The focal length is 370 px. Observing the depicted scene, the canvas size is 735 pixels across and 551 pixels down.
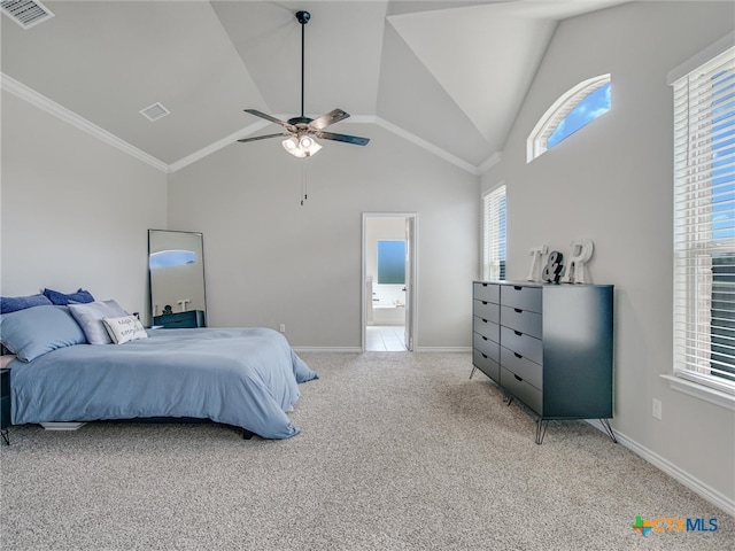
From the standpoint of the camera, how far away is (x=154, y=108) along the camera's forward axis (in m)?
4.17

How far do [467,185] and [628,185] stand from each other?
315 centimetres

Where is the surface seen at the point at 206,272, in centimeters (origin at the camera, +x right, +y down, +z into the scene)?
(-238, -4, 548)

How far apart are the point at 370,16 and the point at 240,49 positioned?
4.52 feet

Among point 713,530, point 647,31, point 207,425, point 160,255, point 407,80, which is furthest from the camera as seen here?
point 160,255

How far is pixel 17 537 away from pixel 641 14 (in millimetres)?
4425

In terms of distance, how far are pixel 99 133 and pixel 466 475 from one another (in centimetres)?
488

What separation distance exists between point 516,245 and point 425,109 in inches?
78.2

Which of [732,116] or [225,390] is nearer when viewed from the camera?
[732,116]

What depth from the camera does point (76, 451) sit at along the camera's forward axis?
8.09 feet

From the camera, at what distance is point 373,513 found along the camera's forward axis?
1835 mm

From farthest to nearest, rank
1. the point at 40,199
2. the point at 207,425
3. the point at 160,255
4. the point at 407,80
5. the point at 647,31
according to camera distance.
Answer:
the point at 160,255, the point at 407,80, the point at 40,199, the point at 207,425, the point at 647,31

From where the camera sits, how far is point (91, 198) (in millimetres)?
4039

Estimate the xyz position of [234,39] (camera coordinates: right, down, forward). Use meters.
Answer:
(-1.28, -2.29, 3.61)

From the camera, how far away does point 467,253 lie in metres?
5.54

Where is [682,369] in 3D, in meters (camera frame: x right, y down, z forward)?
(1.80, 0.53, 2.12)

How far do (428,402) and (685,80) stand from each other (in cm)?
289

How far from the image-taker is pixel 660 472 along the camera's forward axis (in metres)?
2.21

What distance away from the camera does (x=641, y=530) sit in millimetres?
1712

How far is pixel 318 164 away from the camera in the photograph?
548cm

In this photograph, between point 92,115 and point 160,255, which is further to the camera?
point 160,255

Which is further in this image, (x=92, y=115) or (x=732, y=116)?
(x=92, y=115)

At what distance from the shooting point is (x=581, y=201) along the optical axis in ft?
9.82
